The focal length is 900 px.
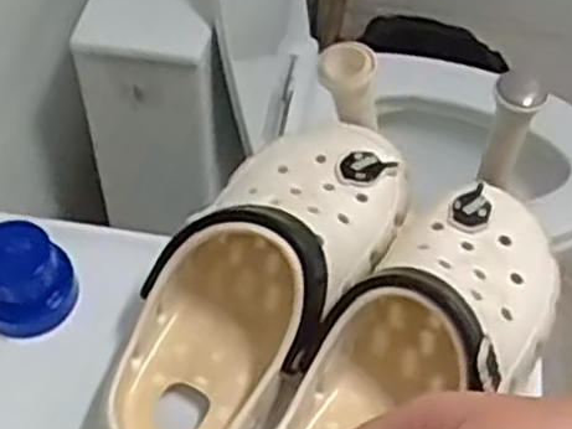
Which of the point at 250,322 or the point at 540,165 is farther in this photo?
the point at 540,165

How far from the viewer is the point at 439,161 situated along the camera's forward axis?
4.741 feet

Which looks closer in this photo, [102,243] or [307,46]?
[102,243]

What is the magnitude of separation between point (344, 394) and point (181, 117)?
53.9 centimetres

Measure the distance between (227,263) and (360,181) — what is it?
9.6 cm

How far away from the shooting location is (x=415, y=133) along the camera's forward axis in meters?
1.41

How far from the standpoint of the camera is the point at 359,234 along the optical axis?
20.70 inches

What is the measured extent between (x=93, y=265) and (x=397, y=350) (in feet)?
0.64

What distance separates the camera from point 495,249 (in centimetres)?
51.7

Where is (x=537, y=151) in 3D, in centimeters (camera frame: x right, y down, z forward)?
(37.2, -9.2, 134.5)

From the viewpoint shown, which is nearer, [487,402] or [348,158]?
[487,402]

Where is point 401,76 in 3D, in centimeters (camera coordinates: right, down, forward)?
(16.8, -20.2, 133.2)

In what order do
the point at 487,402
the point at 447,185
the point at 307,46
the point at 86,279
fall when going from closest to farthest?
the point at 487,402
the point at 86,279
the point at 307,46
the point at 447,185

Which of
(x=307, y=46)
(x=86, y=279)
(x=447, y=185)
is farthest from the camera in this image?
(x=447, y=185)

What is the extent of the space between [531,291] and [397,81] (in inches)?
33.78

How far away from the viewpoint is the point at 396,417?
33.4cm

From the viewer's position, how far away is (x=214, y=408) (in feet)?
1.68

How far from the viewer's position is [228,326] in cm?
54.0

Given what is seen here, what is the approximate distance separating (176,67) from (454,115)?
0.55 m

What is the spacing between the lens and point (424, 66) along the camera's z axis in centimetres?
134.2

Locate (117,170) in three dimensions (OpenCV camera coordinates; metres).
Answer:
(-0.194, -0.051, 1.036)

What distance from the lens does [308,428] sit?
49.4 centimetres

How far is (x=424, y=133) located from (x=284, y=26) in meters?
0.28
